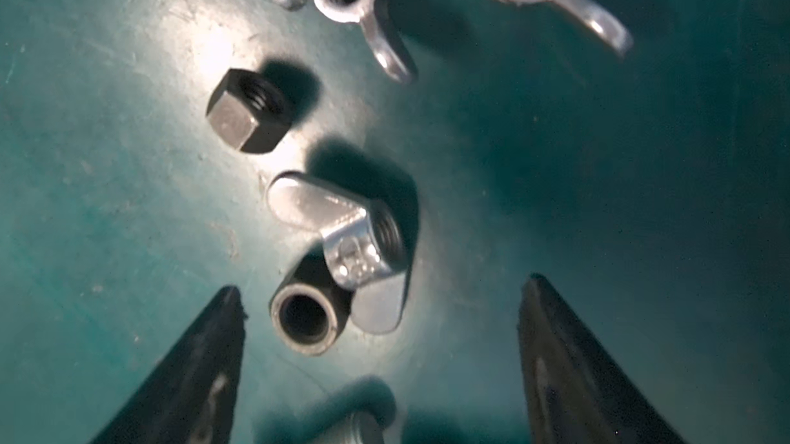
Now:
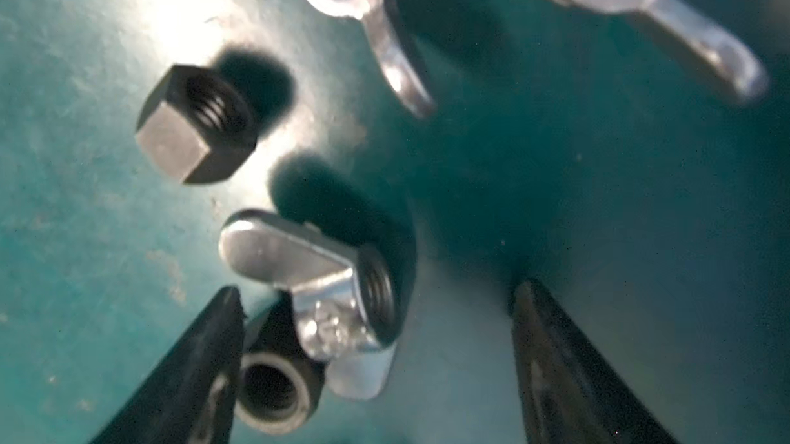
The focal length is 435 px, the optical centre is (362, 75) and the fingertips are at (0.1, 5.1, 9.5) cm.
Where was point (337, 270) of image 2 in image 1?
[356, 214]
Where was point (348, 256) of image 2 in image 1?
[364, 205]
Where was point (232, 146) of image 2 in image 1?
[274, 122]
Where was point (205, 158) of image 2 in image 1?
[255, 130]
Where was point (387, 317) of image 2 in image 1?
[397, 253]
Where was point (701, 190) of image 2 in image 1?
[631, 137]
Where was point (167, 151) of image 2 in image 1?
[228, 127]
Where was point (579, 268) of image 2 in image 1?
[543, 209]
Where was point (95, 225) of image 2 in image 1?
[170, 204]
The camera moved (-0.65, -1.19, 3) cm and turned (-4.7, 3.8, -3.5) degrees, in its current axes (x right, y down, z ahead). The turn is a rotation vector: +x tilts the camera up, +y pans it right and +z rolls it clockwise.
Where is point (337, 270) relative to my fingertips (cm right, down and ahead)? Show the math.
Match in image 1: (356, 214)
Lens distortion: small
Without the rotation = (356, 214) rotated by (4.7, -3.8, 3.5) degrees = (320, 175)
Disparity in y = 175 - 270 = -95 px
Pixels from centre = 175 - 75 = 100 px
Depth = (focal length * move down - pixels from centre * move ahead) / disparity = (435 * (-1.19) - 100 * 3) / (-95) = (-517.65 - 300) / (-95) = -817.65 / (-95) = 8.6 cm
Right of the camera: about -0.5 cm
Down from the camera: about 3.6 cm
From the fingertips = (right, down, depth) - fingertips = (-0.5, 3.6, 8.6) - (0.1, 5.1, 9.5) = (-0.6, -1.5, -0.9) cm
Between the fingers? maybe
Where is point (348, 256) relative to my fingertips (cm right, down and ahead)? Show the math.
Match in image 1: (364, 205)
Lens distortion: small
Without the rotation = (364, 205) rotated by (4.7, -3.8, 3.5) degrees = (329, 166)
Disparity in y = 166 - 256 = -90 px
Pixels from centre = 166 - 75 = 91 px
Depth = (focal length * move down - pixels from centre * move ahead) / disparity = (435 * (-1.19) - 91 * 3) / (-90) = (-517.65 - 273) / (-90) = -790.65 / (-90) = 8.8 cm
Right of the camera: about -0.3 cm
Down from the camera: about 3.4 cm
From the fingertips = (right, down, depth) - fingertips = (-0.3, 3.4, 8.8) - (0.1, 5.1, 9.5) = (-0.4, -1.7, -0.7) cm
Between the fingers? maybe
